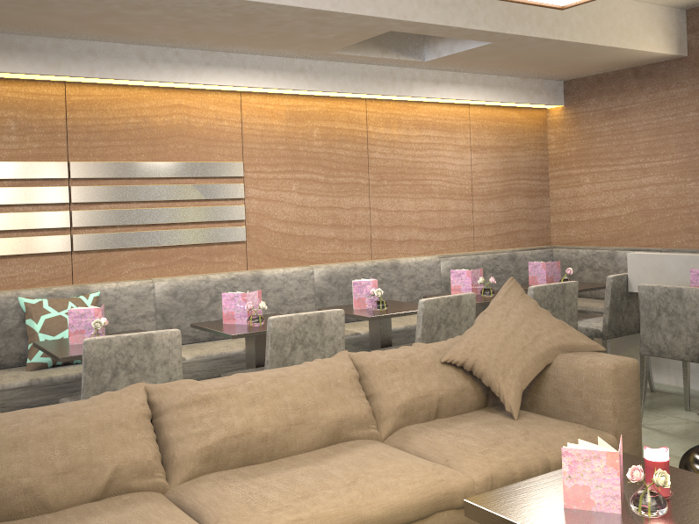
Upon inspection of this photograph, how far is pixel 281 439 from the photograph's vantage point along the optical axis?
2594mm

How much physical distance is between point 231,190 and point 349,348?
122cm

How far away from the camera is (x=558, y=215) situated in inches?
251

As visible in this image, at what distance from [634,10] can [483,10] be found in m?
1.34

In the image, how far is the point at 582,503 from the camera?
207 centimetres

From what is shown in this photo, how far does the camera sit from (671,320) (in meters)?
4.00

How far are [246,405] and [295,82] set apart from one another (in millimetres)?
2793

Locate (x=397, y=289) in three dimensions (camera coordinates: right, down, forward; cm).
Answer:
(33, 19, 537)

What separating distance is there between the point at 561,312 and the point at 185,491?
8.61 feet

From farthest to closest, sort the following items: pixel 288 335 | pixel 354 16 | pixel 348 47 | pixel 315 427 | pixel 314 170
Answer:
pixel 314 170
pixel 348 47
pixel 354 16
pixel 288 335
pixel 315 427

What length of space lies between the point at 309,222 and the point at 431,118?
1.30 metres

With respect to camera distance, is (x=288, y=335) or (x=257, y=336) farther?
(x=257, y=336)

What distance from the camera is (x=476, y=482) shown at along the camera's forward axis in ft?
8.01

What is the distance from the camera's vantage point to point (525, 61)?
5.27 metres

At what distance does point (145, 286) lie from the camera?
14.4 feet

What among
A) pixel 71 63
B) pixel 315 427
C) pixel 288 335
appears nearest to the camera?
pixel 315 427

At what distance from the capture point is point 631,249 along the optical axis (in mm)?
5618

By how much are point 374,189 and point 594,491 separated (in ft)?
11.8

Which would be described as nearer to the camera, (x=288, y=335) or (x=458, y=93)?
(x=288, y=335)

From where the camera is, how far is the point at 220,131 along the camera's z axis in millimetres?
4791

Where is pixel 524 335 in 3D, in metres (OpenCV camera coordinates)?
(0.68, 0.28, 3.03)

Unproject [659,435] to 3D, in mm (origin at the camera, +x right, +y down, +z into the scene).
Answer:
(1577, 882, 4027)

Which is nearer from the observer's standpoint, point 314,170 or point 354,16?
point 354,16
